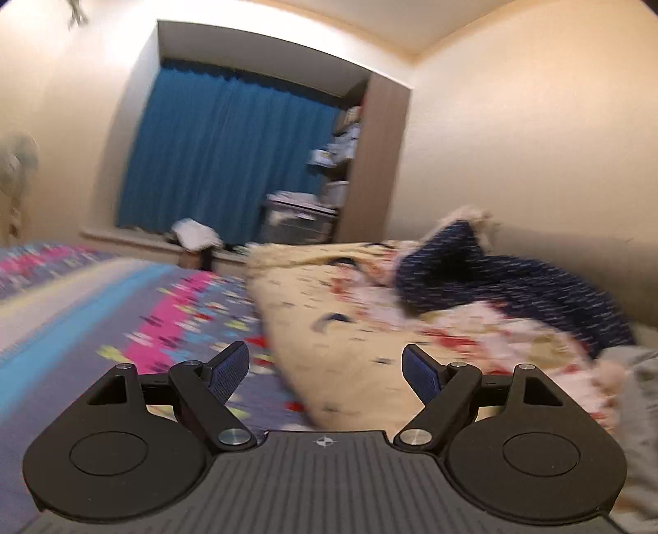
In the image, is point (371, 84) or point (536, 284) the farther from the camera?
point (371, 84)

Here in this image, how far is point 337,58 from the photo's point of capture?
2.123 m

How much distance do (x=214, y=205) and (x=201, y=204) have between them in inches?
4.49

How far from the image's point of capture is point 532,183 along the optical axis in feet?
3.577

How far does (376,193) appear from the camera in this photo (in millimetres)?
2306

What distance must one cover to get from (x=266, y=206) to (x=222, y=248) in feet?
1.764

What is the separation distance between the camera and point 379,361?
40.4cm

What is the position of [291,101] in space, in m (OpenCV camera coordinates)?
(-0.331, -1.646, 2.588)

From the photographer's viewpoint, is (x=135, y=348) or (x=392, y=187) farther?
(x=392, y=187)

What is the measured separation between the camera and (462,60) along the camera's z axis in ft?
5.308

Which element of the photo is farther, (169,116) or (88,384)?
(169,116)

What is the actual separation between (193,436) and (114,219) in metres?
2.889

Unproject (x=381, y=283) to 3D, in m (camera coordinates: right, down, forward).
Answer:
(0.197, 0.030, 1.107)

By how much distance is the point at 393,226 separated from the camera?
7.350 feet

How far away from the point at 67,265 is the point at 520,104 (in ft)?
7.219

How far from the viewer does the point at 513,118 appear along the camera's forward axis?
1.208 meters

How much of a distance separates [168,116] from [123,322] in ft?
7.894

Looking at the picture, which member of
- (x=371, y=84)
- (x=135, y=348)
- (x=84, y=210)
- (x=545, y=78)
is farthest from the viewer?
(x=371, y=84)

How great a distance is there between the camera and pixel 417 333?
45.2 cm

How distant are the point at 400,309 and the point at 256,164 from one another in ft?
7.119

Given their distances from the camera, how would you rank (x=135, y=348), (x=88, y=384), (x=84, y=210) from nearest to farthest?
(x=88, y=384) → (x=135, y=348) → (x=84, y=210)

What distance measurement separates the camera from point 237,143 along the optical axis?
248.4 centimetres

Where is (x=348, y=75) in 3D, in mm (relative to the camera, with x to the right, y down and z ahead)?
(195, -1789, 2343)
